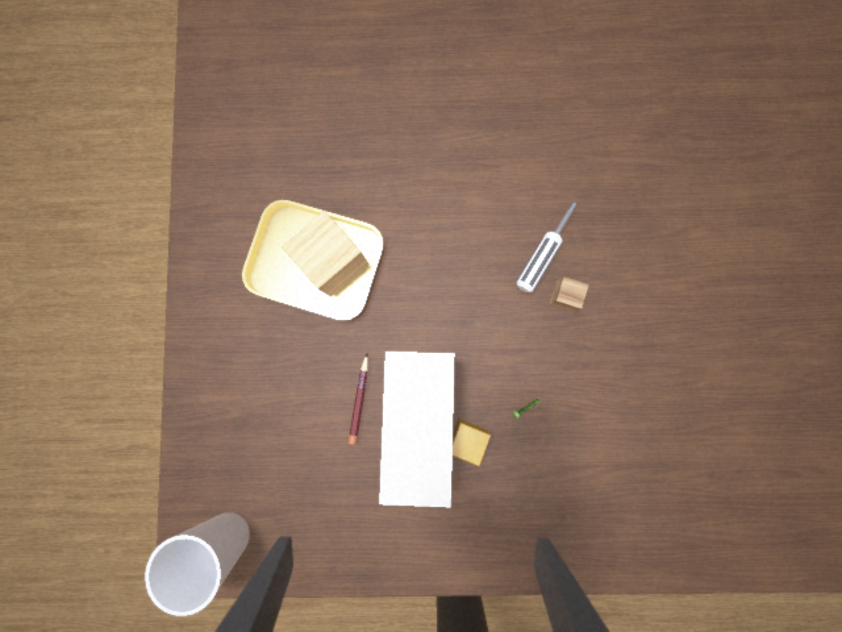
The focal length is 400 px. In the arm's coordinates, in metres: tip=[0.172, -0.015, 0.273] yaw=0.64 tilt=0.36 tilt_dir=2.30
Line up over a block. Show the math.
Block: pixel (417, 429)
Going straight down, the gripper lands at: (425, 421)
Gap right in the picture ≈ -0.007 m
Gap up in the picture ≈ -0.007 m
Picture right, in the arm's axes = (cos(yaw), sin(yaw)) = (cos(0.64), sin(0.64)) = (0.802, 0.597)
Picture up, in the arm's axes = (-sin(yaw), cos(yaw)) = (-0.597, 0.802)
Move = gap right × picture right + gap up × picture up = -0.007 × (0.802, 0.597) + (-0.007) × (-0.597, 0.802) = (-0.001, -0.010) m
Target = tip + move = (0.172, -0.015) + (-0.001, -0.010) = (0.171, -0.025) m
Length of the move = √((-0.001)² + (-0.010)²) = 0.010 m
Lined up to begin with (within 0.02 m)? 0.010 < 0.02, so yes
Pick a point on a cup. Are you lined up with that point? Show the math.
Cup: pixel (194, 566)
Going straight down, the gripper lands at: (425, 421)
Gap right in the picture ≈ -0.234 m
Gap up in the picture ≈ -0.156 m
Picture right, in the arm's axes = (cos(yaw), sin(yaw)) = (cos(0.64), sin(0.64)) = (0.802, 0.597)
Picture up, in the arm's axes = (-sin(yaw), cos(yaw)) = (-0.597, 0.802)
Move = gap right × picture right + gap up × picture up = -0.234 × (0.802, 0.597) + (-0.156) × (-0.597, 0.802) = (-0.095, -0.265) m
Target = tip + move = (0.172, -0.015) + (-0.095, -0.265) = (0.077, -0.280) m
Length of the move = √((-0.095)² + (-0.265)²) = 0.282 m
Lined up (within 0.02 m)? 0.282 ≥ 0.02, so no
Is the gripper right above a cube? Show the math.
Cube: pixel (325, 254)
Going straight down, the gripper lands at: (425, 421)
Gap right in the picture ≈ -0.102 m
Gap up in the picture ≈ 0.157 m
Picture right, in the arm's axes = (cos(yaw), sin(yaw)) = (cos(0.64), sin(0.64)) = (0.802, 0.597)
Picture up, in the arm's axes = (-sin(yaw), cos(yaw)) = (-0.597, 0.802)
Move = gap right × picture right + gap up × picture up = -0.102 × (0.802, 0.597) + 0.157 × (-0.597, 0.802) = (-0.176, 0.065) m
Target = tip + move = (0.172, -0.015) + (-0.176, 0.065) = (-0.004, 0.050) m
Length of the move = √((-0.176)² + 0.065²) = 0.188 m
Lined up (within 0.02 m)? 0.188 ≥ 0.02, so no
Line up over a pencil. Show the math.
Pencil: pixel (358, 403)
Going straight down, the gripper lands at: (425, 421)
Gap right in the picture ≈ -0.075 m
Gap up in the picture ≈ 0.005 m
Picture right, in the arm's axes = (cos(yaw), sin(yaw)) = (cos(0.64), sin(0.64)) = (0.802, 0.597)
Picture up, in the arm's axes = (-sin(yaw), cos(yaw)) = (-0.597, 0.802)
Move = gap right × picture right + gap up × picture up = -0.075 × (0.802, 0.597) + 0.005 × (-0.597, 0.802) = (-0.063, -0.041) m
Target = tip + move = (0.172, -0.015) + (-0.063, -0.041) = (0.109, -0.056) m
Length of the move = √((-0.063)² + (-0.041)²) = 0.075 m
Lined up to begin with (within 0.02 m)? 0.075 ≥ 0.02, so no
